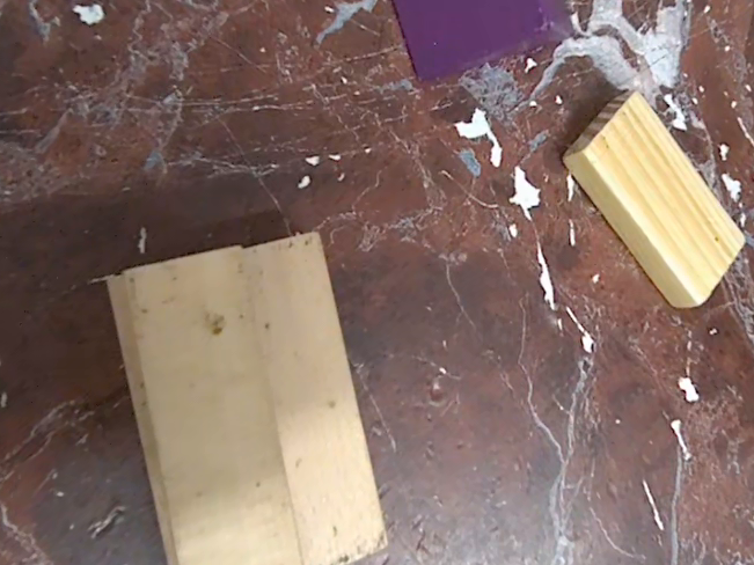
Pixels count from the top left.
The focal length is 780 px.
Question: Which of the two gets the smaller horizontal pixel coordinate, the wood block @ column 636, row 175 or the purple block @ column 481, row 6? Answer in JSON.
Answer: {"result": "the purple block"}

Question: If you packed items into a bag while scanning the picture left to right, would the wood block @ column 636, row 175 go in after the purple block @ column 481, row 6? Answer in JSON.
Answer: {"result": "yes"}

